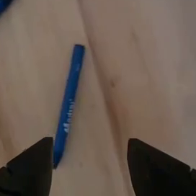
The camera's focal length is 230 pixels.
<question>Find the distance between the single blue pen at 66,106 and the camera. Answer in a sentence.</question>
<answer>The camera depth at the single blue pen at 66,106 is 0.161 meters.</answer>
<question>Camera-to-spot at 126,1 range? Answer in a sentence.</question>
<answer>The spot at 126,1 appears at a camera distance of 0.171 meters.</answer>
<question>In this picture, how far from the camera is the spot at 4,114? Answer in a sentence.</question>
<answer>In this image, the depth of the spot at 4,114 is roughly 0.162 meters.</answer>
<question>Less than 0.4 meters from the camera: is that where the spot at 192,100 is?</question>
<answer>Yep</answer>
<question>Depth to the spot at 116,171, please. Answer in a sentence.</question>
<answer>The z-distance from the camera to the spot at 116,171 is 0.171 meters.</answer>
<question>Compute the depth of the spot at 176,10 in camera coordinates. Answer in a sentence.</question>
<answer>The z-distance from the camera to the spot at 176,10 is 0.175 meters.</answer>
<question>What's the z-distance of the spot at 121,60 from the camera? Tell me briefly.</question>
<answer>The spot at 121,60 sits 0.171 meters from the camera.</answer>
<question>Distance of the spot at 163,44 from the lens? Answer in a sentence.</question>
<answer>From where the picture was taken, the spot at 163,44 is about 0.174 meters away.</answer>
